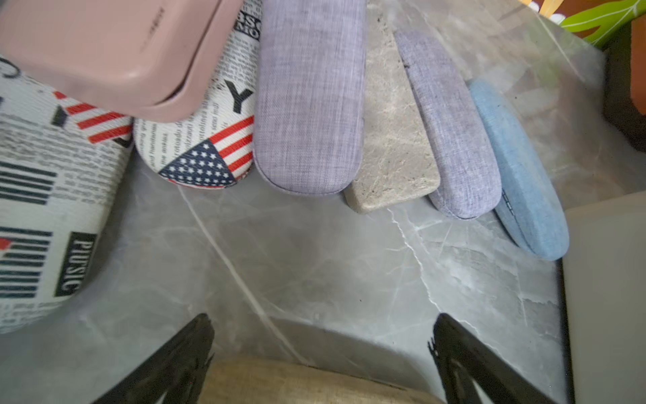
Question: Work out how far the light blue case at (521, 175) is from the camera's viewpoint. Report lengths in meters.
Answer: Somewhere near 0.184 meters.

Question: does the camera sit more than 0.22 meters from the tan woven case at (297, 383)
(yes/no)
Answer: No.

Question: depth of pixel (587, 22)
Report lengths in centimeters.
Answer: Maybe 36.0 centimeters.

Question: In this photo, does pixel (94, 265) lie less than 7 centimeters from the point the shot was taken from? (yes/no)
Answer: No.

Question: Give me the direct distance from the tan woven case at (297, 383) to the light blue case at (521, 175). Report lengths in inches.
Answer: My estimate is 8.5 inches.

